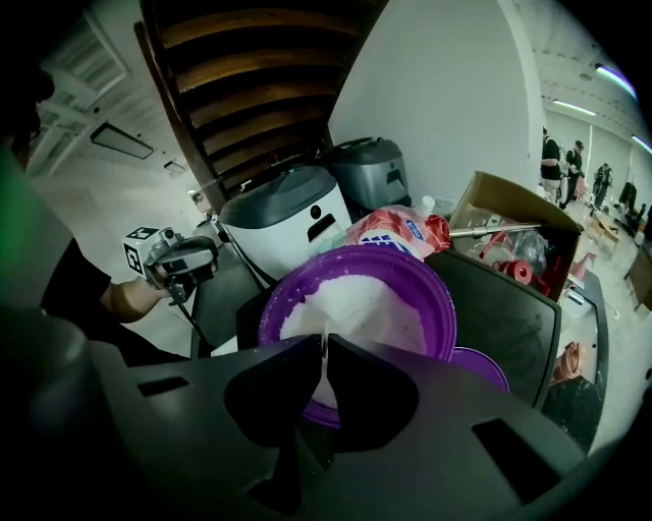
**Is the surface at (414, 280) in excess of 6 cm from the lens? Reply YES or NO.**
YES

**Am I right that the surface at (350, 131) is closer to the camera than the surface at (331, 194), or not? Reply YES or NO.**
NO

**In this image, is the surface at (258, 237) over 100 cm away from the camera? Reply YES or NO.**
NO

**What's the range from the camera to the surface at (212, 161)? Round it.**
103 cm

**Need the closer of the surface at (457, 299) and the surface at (410, 185) to the camera.**
the surface at (457, 299)

**How long would a straight line from the surface at (258, 237) to the surface at (414, 280) be? Round it.**
51 cm

